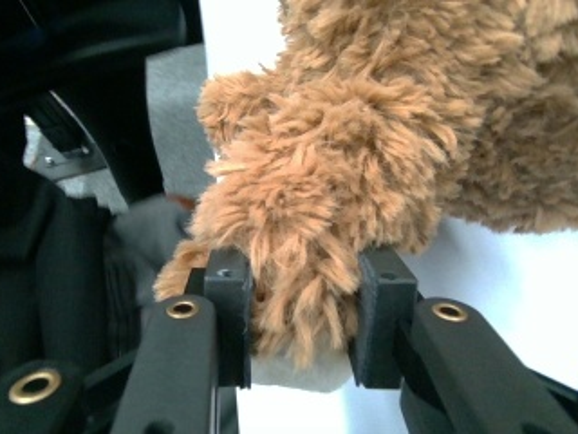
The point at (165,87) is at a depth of 144.9 cm.
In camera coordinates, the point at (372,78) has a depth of 9.4 cm.
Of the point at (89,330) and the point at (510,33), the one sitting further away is the point at (89,330).
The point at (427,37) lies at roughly 9.2 cm from the camera.
